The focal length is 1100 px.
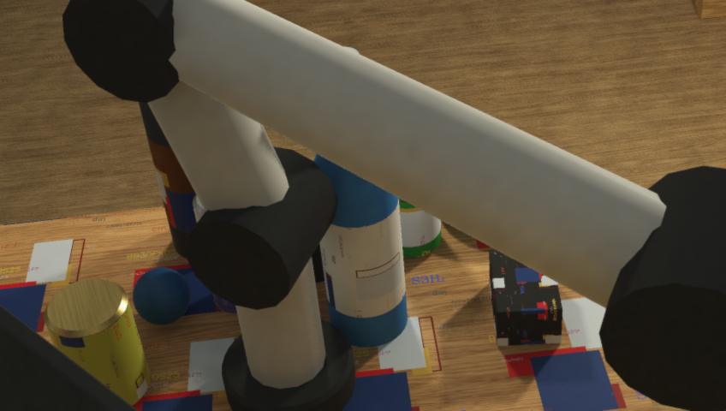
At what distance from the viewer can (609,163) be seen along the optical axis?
7.550ft

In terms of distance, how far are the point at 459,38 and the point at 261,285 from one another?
1.952 metres

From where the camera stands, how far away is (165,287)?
3.513 ft

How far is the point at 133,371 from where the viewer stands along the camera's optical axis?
1003mm

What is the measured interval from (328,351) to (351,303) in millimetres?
50

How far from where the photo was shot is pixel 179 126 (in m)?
0.820

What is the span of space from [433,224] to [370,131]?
0.467 m

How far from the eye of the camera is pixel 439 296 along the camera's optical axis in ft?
3.623

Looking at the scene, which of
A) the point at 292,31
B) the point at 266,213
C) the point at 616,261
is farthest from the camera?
the point at 266,213

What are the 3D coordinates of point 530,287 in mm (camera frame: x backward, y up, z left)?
(-1040, -77, -158)

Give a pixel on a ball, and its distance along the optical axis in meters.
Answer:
(161, 295), 1.068 meters

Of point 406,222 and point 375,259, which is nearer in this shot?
point 375,259

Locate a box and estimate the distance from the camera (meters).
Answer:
(523, 303), 1.023 meters

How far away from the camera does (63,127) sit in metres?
2.573

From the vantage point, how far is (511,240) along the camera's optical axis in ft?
2.074

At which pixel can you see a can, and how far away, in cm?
(100, 335), 95.4 cm

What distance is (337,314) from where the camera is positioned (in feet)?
3.434

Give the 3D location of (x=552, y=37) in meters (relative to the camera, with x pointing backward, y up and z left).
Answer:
(-2.712, 0.414, -0.466)

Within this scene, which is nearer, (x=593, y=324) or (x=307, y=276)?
(x=307, y=276)

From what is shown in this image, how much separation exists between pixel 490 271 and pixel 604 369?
0.143 m
